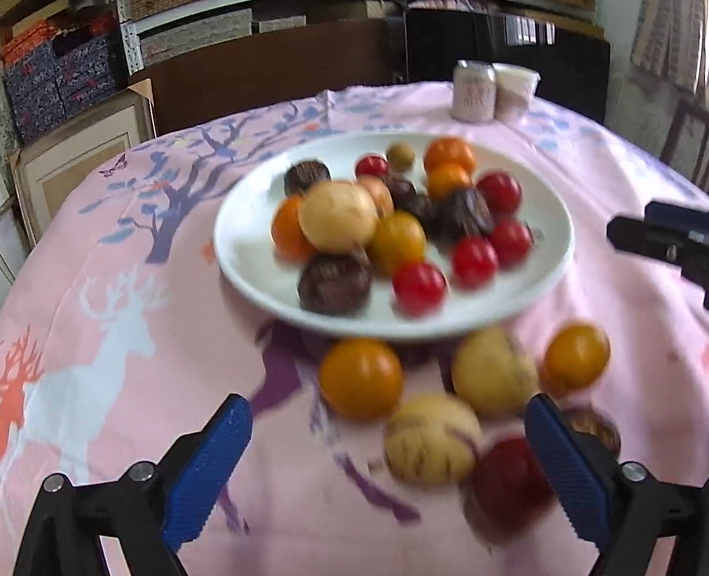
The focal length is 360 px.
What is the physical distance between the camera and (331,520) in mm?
128

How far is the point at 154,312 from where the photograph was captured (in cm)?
22.3

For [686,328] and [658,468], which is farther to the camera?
[686,328]

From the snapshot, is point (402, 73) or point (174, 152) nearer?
point (174, 152)

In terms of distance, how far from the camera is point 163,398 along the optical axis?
175 millimetres

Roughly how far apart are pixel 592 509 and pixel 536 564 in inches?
3.06

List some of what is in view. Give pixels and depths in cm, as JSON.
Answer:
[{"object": "striped yellow fruit", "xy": [431, 445], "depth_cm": 12.2}]

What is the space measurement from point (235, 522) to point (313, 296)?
0.119 metres

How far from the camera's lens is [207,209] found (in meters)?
0.323

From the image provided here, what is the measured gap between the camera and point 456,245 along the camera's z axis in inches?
8.61

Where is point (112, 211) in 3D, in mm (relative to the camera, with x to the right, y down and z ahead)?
(-300, -96, 356)

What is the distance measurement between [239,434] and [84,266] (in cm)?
29.1

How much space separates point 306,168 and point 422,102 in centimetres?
35.6

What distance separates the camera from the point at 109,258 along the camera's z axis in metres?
0.278

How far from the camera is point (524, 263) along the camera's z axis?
8.51 inches

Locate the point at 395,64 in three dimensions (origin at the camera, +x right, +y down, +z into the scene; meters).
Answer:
(0.126, -0.784, 1.064)

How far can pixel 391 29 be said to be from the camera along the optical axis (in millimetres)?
981

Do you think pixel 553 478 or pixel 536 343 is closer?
pixel 553 478
